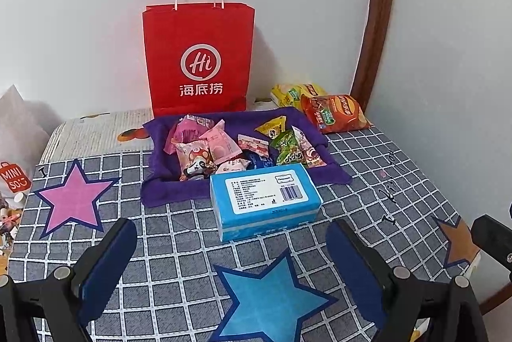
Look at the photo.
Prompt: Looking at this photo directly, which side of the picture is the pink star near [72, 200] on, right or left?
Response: left

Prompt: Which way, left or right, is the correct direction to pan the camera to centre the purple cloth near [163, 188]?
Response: left

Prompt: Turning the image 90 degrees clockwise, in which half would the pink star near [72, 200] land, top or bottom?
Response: top

